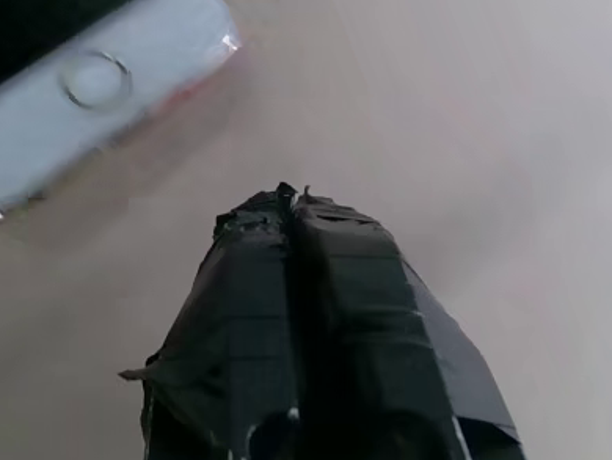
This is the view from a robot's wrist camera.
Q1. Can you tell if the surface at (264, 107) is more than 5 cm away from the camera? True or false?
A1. True

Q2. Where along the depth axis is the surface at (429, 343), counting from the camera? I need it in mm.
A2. 65

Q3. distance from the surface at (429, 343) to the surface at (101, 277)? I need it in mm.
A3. 60

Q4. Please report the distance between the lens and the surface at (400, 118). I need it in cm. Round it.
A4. 13

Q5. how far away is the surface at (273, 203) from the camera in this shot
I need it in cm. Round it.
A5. 9

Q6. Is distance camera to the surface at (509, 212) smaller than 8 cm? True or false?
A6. False

